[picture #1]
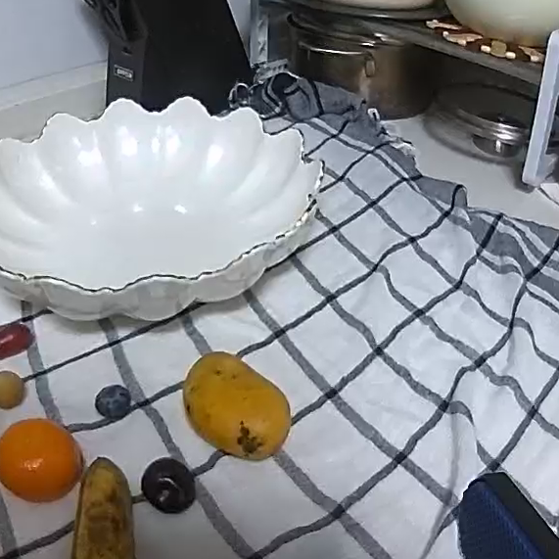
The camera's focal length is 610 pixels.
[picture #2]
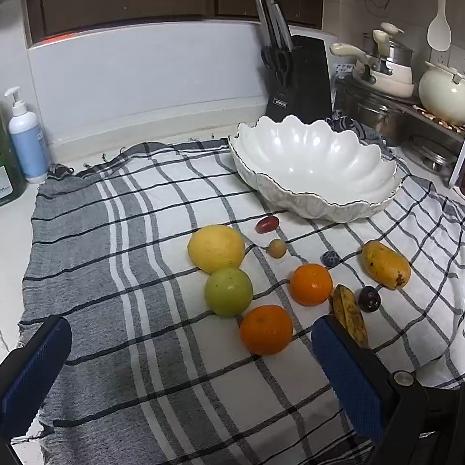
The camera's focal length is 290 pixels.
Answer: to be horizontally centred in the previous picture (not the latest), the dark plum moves right.
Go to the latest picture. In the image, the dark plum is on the right.
